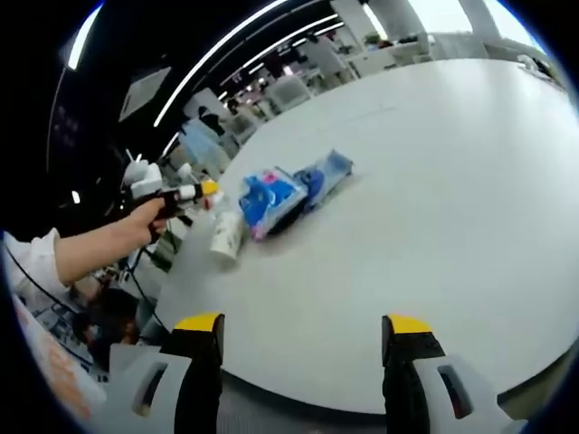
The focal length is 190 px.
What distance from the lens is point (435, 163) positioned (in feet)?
0.705

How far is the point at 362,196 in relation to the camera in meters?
0.261

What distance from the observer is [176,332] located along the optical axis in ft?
0.224

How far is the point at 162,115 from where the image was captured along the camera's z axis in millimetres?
3300

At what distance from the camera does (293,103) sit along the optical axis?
7.354 feet

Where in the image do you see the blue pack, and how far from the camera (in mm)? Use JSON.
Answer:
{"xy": [270, 200], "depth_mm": 280}

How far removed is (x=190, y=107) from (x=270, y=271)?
516.6 centimetres

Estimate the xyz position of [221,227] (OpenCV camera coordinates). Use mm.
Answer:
(-136, 3, 319)

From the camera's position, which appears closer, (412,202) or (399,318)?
(399,318)

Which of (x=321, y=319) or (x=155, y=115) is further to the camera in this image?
(x=155, y=115)

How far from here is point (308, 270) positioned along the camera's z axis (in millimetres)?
235

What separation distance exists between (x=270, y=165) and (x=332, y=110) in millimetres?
314

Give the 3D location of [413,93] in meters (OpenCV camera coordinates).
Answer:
(0.332, -0.379, 0.376)

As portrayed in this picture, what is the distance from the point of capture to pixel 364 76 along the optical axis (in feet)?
7.133

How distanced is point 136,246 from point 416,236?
0.410 meters

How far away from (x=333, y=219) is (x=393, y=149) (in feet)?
0.555

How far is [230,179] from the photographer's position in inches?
27.62

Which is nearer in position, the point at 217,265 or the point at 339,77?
the point at 217,265
